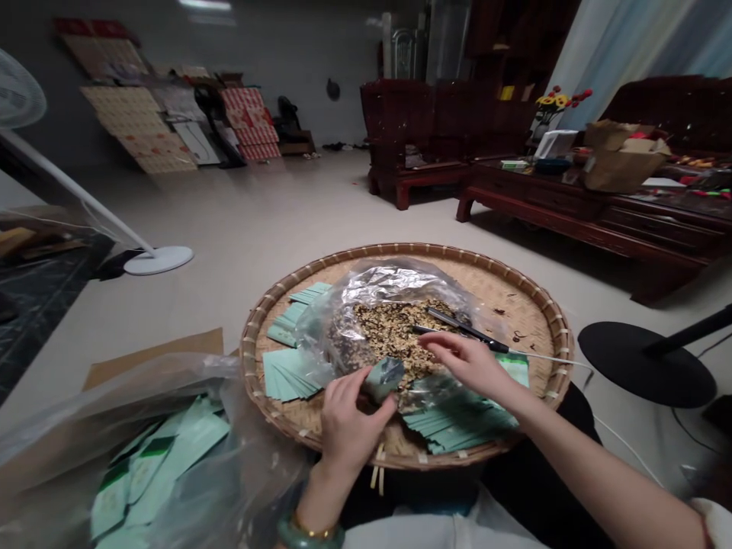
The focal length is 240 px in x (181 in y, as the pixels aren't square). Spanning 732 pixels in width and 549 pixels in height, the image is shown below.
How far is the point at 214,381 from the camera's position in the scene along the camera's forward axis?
25.26 inches

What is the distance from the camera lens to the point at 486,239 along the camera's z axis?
169.6 cm

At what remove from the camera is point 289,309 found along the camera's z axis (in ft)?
1.994

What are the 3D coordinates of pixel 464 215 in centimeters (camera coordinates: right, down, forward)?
(77.9, -61.1, 177.6)

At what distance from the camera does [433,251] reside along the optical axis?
75.4 centimetres

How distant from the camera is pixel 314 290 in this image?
701 millimetres

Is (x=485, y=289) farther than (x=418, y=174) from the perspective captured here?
No

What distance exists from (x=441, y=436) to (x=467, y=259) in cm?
56.1

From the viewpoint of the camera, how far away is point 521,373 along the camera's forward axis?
1.353ft

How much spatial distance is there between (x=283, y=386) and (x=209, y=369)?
16.7 cm

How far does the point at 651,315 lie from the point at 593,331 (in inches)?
14.51

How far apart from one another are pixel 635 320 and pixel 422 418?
1.334 meters

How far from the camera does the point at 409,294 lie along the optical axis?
0.503 meters

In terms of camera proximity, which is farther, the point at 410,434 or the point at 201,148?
the point at 201,148

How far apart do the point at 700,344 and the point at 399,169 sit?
206.1 cm

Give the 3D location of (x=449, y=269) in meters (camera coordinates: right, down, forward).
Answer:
(0.268, -0.024, 0.729)

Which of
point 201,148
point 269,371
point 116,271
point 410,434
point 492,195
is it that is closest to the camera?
point 410,434

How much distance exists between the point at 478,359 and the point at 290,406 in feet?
1.164

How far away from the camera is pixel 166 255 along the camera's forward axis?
1666 millimetres

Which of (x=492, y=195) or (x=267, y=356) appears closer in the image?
(x=267, y=356)

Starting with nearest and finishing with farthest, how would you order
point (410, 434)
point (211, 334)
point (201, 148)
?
point (410, 434), point (211, 334), point (201, 148)

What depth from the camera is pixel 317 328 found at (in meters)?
0.418

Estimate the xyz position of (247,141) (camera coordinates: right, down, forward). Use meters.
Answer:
(-1.921, -2.923, 4.181)
